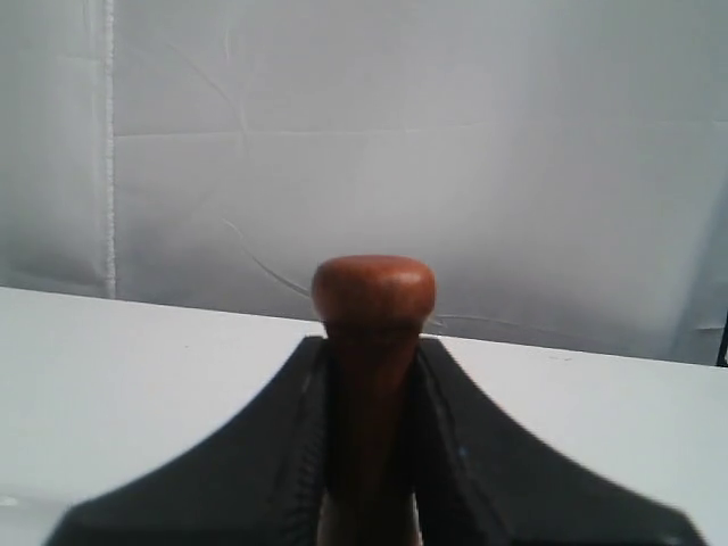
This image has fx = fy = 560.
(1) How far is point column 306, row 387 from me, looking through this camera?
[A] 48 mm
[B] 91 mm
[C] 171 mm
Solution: B
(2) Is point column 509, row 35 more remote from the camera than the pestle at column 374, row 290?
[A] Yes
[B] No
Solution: A
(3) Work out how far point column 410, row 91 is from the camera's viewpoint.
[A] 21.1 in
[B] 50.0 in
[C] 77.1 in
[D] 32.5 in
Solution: A
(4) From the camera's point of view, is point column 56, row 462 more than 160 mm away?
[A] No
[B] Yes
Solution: B
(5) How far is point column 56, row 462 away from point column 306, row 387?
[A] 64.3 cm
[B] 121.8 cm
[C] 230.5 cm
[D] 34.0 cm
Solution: D
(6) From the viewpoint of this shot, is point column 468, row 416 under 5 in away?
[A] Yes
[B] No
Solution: A
